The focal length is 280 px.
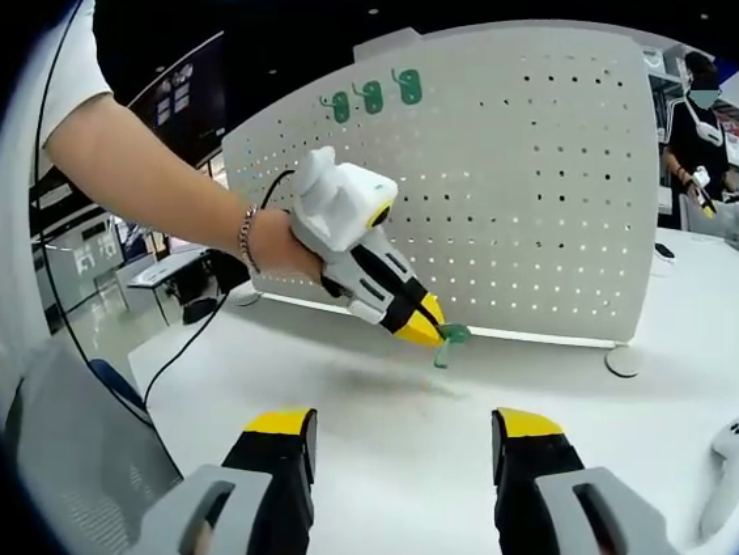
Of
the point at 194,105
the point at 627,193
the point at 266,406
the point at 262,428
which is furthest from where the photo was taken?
the point at 194,105

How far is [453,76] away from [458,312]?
0.291m

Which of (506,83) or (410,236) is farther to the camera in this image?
(410,236)

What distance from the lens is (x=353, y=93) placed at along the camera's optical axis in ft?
0.992

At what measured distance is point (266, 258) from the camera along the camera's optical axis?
9.57 inches

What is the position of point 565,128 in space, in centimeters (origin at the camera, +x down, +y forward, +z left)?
(-15.0, 19.3, -18.8)

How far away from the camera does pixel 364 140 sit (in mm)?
324

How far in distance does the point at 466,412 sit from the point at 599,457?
0.140m

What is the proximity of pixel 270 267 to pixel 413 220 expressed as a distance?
180 mm

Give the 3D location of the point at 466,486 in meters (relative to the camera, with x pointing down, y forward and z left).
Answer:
(0.161, 0.159, -0.070)

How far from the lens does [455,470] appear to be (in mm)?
176

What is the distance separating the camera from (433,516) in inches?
5.57

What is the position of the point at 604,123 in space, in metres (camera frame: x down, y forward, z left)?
(-0.156, 0.164, -0.224)

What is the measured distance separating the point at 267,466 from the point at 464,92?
332mm

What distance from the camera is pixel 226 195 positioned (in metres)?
0.229

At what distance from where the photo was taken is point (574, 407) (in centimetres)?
19.0

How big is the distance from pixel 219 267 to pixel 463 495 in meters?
0.974

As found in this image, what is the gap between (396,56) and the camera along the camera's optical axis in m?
0.252

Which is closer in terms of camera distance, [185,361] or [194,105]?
[185,361]

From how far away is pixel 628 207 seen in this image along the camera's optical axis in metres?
0.182

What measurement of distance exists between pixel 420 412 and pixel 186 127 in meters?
0.901

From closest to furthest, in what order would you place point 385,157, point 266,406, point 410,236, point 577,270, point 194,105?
point 577,270, point 266,406, point 385,157, point 410,236, point 194,105

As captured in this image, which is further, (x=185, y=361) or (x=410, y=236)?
(x=185, y=361)
